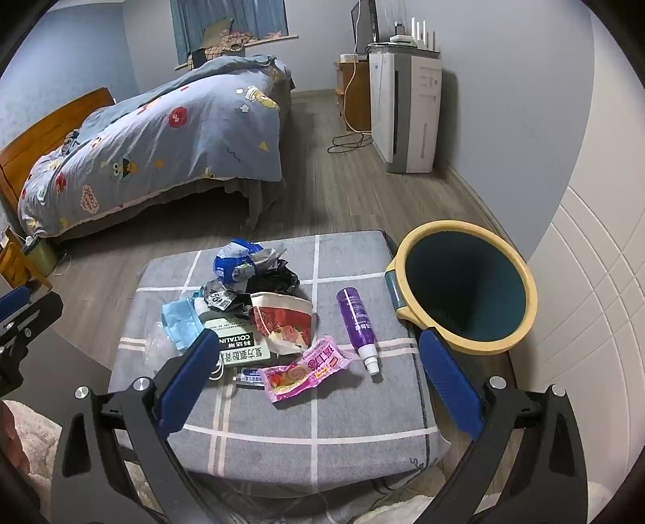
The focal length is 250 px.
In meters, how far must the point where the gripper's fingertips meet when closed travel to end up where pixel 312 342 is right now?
0.22

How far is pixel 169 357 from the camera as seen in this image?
299 millimetres

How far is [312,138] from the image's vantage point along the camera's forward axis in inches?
57.27

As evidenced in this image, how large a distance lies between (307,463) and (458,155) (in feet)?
3.68

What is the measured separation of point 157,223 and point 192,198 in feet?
0.71

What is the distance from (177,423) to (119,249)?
49.34 inches

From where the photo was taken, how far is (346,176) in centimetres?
106.9

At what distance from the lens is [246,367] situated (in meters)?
0.30

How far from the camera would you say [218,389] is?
29.1 centimetres

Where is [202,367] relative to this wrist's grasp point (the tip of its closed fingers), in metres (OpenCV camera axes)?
(-0.049, 0.007, -0.040)

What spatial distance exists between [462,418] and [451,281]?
0.49m

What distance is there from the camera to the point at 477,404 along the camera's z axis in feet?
0.19

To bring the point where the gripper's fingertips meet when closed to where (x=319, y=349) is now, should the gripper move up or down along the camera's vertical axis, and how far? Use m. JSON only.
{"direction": "down", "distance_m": 0.071}

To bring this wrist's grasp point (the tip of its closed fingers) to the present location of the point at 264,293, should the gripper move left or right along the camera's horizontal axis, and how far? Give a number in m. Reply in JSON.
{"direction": "left", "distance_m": 0.068}

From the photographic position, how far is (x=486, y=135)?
63.2 centimetres

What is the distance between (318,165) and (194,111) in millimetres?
685

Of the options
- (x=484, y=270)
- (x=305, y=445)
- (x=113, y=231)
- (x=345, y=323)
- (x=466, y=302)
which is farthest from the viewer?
(x=113, y=231)

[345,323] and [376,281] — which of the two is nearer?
[345,323]

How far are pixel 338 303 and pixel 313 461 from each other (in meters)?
0.22

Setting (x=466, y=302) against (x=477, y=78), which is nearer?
(x=466, y=302)

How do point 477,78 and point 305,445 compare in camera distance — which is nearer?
point 305,445

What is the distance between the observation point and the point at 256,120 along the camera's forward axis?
65.1 centimetres

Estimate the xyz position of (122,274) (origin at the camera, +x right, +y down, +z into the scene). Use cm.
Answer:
(-82.1, 4.3, 79.4)

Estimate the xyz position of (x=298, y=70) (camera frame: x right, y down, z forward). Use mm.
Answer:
(-261, -2415, 2390)

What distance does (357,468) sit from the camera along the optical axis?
209 millimetres

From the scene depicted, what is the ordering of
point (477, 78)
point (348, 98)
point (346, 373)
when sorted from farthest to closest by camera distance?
1. point (348, 98)
2. point (477, 78)
3. point (346, 373)

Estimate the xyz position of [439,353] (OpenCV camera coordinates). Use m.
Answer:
(0.050, 0.037, 0.089)
